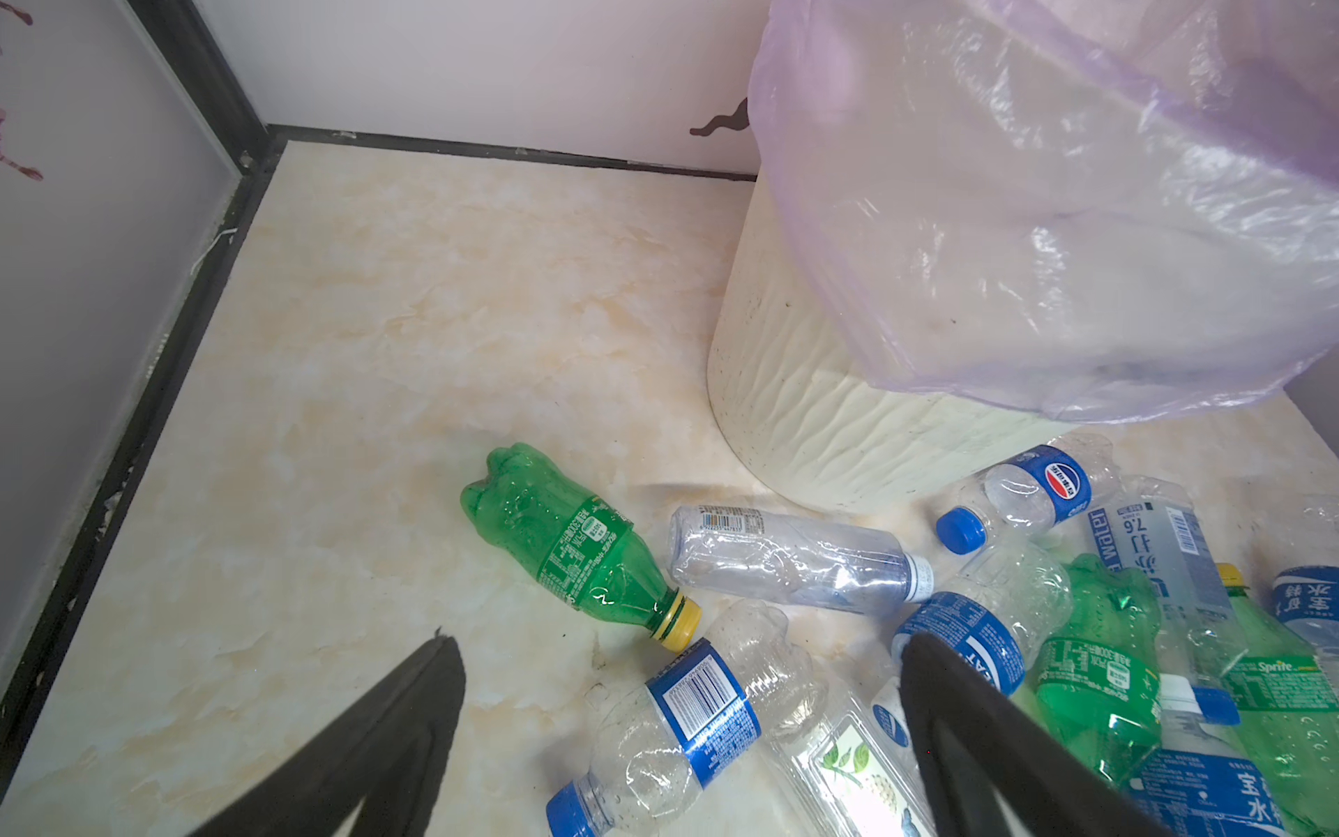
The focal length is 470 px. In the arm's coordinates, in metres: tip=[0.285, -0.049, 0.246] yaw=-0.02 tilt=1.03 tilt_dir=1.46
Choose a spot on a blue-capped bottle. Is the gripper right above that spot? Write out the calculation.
Blue-capped bottle: pixel (1029, 492)
Spot straight below the gripper: (617, 698)
Offset right in the picture ≈ 0.303 m
Offset up in the picture ≈ 0.123 m
Picture right, in the arm's axes = (cos(yaw), sin(yaw)) = (cos(-0.02), sin(-0.02)) = (1.000, -0.020)
Picture up, in the arm's axes = (-sin(yaw), cos(yaw)) = (0.020, 1.000)
Move = offset right × picture right + offset up × picture up = 0.303 × (1.000, -0.020) + 0.123 × (0.020, 1.000) = (0.305, 0.117) m
Goal = tip + move = (0.285, -0.049) + (0.305, 0.117) = (0.590, 0.068) m
Distance to move = √(0.305² + 0.117²) = 0.327 m
Lined up (within 0.02 m)? 0.327 ≥ 0.02, so no
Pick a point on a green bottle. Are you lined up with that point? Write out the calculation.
Green bottle: pixel (1095, 672)
Spot straight below the gripper: (617, 698)
Offset right in the picture ≈ 0.304 m
Offset up in the picture ≈ 0.011 m
Picture right, in the arm's axes = (cos(yaw), sin(yaw)) = (cos(-0.02), sin(-0.02)) = (1.000, -0.020)
Picture up, in the arm's axes = (-sin(yaw), cos(yaw)) = (0.020, 1.000)
Move = offset right × picture right + offset up × picture up = 0.304 × (1.000, -0.020) + 0.011 × (0.020, 1.000) = (0.304, 0.005) m
Goal = tip + move = (0.285, -0.049) + (0.304, 0.005) = (0.589, -0.044) m
Distance to move = √(0.304² + 0.005²) = 0.304 m
Lined up (within 0.02 m)? 0.304 ≥ 0.02, so no
